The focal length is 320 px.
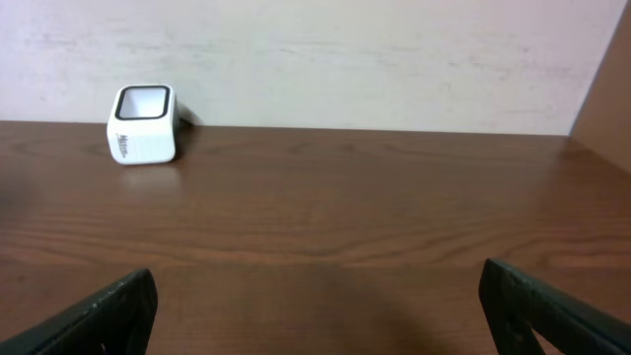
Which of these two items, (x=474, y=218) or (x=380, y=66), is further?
(x=380, y=66)

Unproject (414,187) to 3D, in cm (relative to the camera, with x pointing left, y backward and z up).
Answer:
(-14.2, -44.6, -1.6)

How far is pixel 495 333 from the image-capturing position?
0.089m

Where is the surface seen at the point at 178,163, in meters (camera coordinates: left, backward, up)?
(0.202, -0.483, 0.020)

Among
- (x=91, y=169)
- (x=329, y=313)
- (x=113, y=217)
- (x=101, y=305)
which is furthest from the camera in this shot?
(x=91, y=169)

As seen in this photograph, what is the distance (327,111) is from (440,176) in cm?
23.6

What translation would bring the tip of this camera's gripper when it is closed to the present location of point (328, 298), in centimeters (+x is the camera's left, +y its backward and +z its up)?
(-1.5, -19.1, -7.4)

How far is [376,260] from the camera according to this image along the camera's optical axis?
0.325m

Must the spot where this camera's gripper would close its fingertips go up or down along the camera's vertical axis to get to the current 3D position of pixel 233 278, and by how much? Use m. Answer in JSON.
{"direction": "down", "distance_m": 0.061}

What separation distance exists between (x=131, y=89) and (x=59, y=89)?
194 millimetres

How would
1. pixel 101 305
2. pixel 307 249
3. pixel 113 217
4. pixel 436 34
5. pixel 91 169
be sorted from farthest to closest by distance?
pixel 436 34, pixel 91 169, pixel 113 217, pixel 307 249, pixel 101 305

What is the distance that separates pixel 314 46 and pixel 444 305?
0.437m

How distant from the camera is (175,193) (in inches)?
16.31

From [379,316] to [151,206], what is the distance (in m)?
0.292

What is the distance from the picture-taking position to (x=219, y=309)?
0.272 m

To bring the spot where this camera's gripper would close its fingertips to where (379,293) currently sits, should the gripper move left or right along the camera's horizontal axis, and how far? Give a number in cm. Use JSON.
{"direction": "right", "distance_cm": 6.1}

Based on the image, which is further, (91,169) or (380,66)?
(380,66)

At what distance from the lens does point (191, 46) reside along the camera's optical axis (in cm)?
54.0

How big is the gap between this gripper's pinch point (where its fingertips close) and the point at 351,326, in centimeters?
19.2

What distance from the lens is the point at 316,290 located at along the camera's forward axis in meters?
0.292

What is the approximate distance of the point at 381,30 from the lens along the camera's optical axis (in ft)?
1.733

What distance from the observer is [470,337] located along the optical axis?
0.257 metres

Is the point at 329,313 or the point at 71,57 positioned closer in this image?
the point at 329,313

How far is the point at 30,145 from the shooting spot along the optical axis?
516mm

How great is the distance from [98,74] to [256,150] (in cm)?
32.1

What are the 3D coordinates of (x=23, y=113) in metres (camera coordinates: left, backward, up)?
(0.545, -0.596, 0.117)

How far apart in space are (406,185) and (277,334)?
27.8cm
